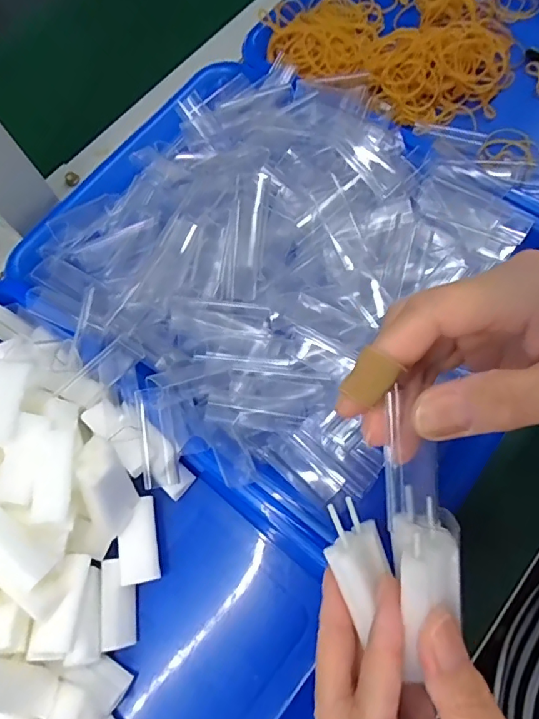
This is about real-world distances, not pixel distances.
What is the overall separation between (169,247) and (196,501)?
15.8cm

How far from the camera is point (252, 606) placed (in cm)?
28.7

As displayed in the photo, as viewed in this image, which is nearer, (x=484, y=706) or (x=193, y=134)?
(x=484, y=706)

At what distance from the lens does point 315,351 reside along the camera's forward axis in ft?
0.97

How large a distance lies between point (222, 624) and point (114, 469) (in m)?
0.11

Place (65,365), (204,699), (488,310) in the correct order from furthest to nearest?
(65,365) → (204,699) → (488,310)

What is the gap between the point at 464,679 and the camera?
0.597 feet

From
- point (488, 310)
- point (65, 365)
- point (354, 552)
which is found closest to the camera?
point (488, 310)

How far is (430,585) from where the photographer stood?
7.52 inches

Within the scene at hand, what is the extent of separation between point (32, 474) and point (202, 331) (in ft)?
0.38

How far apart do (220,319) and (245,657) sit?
191 mm

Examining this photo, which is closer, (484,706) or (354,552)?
(484,706)

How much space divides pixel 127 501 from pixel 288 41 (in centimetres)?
36.7

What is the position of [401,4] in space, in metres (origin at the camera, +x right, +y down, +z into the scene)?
(0.114, -0.307, 0.422)

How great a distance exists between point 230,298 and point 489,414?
0.17 meters

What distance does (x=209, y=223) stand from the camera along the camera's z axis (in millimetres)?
308

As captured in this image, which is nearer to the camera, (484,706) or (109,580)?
(484,706)

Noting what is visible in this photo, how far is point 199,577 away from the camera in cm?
30.2

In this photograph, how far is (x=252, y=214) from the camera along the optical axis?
0.30 metres

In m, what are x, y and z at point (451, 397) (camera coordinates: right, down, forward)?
(0.064, 0.013, 0.172)

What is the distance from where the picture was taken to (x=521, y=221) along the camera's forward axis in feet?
1.04

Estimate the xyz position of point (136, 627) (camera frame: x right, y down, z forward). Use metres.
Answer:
(-0.074, 0.150, 0.285)

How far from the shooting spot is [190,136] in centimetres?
34.5
